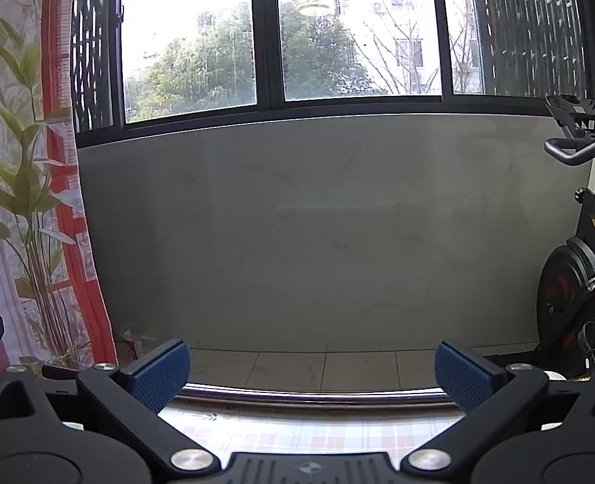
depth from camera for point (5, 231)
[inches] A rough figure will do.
32 in from the camera.
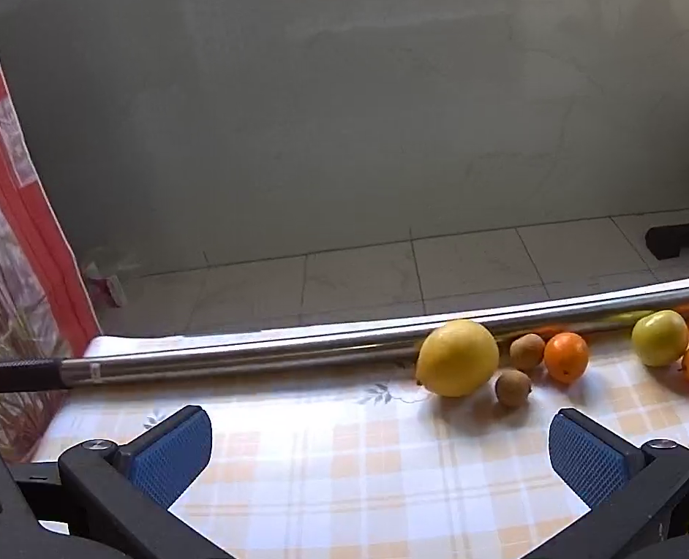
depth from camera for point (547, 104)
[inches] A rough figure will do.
51 in from the camera.
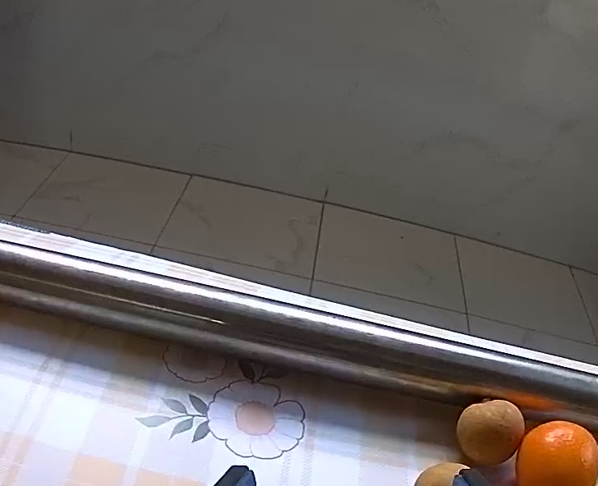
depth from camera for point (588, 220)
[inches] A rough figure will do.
50 in from the camera.
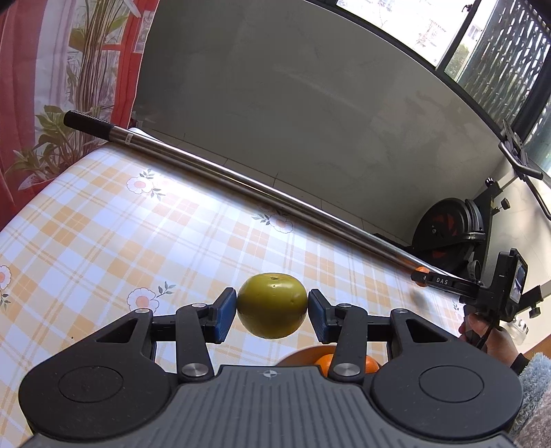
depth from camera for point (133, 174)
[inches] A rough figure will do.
13 in from the camera.
